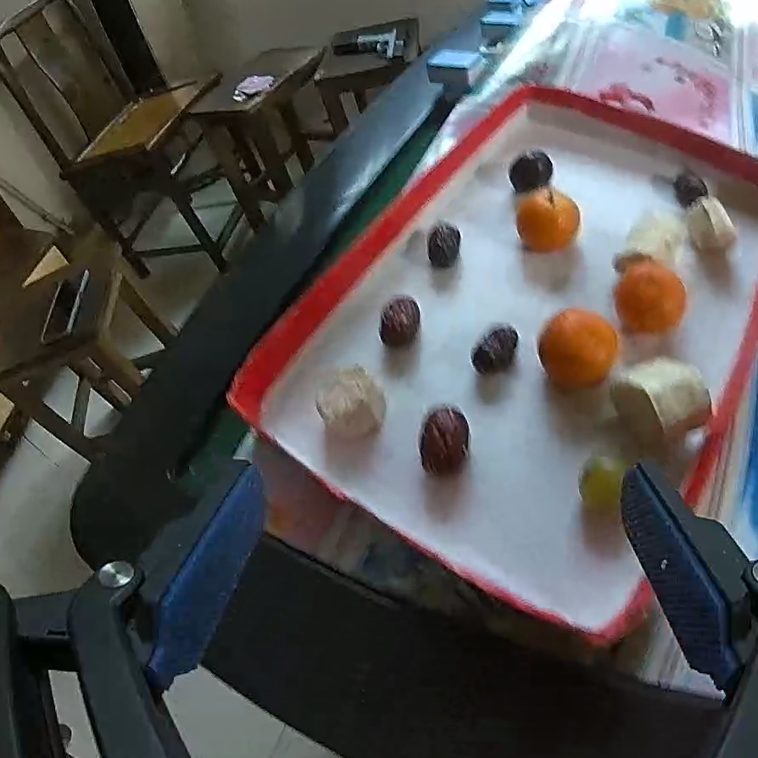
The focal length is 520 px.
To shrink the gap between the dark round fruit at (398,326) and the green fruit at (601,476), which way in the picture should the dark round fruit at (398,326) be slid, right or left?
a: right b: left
a
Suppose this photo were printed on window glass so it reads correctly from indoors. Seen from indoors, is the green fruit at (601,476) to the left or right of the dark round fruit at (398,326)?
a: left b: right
b
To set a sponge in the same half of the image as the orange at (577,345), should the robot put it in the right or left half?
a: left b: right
b
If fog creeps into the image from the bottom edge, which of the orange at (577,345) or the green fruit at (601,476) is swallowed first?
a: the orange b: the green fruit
b
